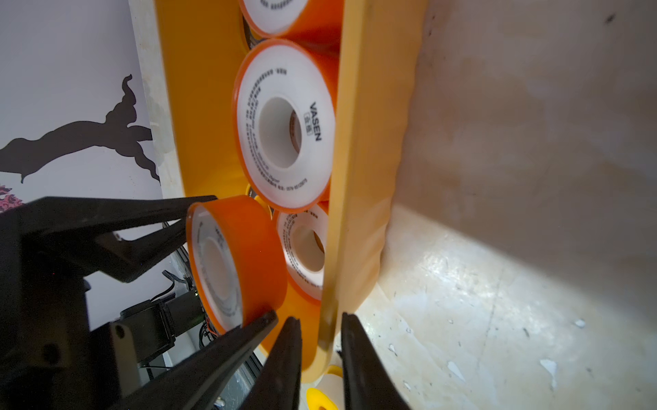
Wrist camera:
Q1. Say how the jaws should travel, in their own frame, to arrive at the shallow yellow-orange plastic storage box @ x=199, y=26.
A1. left: 86 millimeters; up: 116 millimeters; forward: 129 millimeters

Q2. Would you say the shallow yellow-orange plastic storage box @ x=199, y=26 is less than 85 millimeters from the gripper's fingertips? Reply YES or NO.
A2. NO

